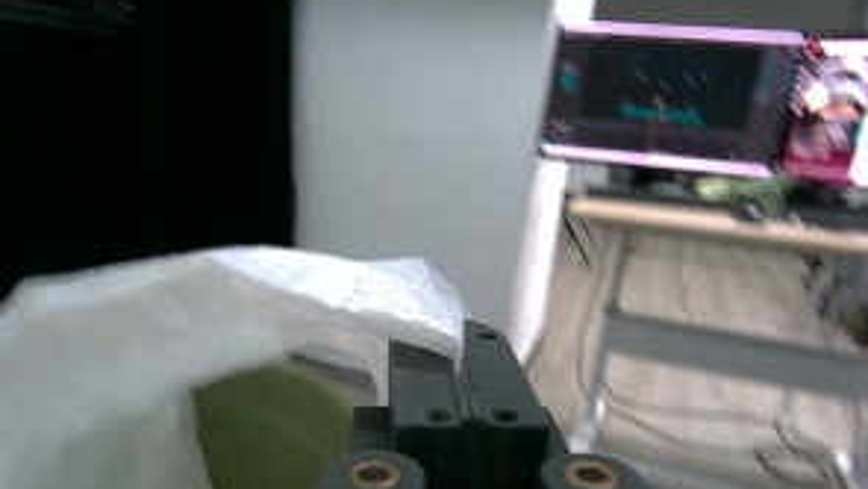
With an aperture of 76 centimeters, is the gripper too narrow for the monitor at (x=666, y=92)? Reply YES or NO.
NO
What is the depth of the bucket at (x=272, y=413) relative to the monitor, as seen from the camera: closer or farther?
closer
The monitor doesn't move. Which direction in the frame, up or down, does the bucket at (x=272, y=413) have to travel to reach it?
up
Which side of the monitor is the bucket at (x=272, y=413) on in the image, left or right?
left
